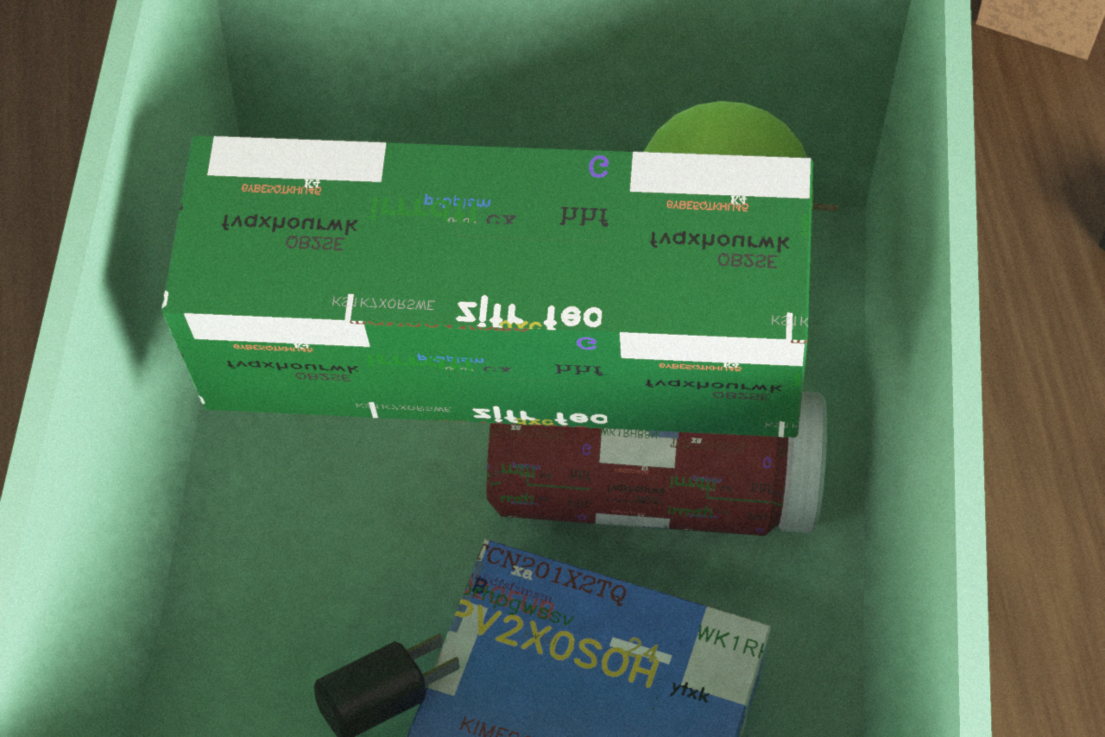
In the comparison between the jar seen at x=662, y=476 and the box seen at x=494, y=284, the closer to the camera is the box.
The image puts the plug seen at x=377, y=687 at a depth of 82.8 centimetres.
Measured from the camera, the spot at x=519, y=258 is 74.8 centimetres away.
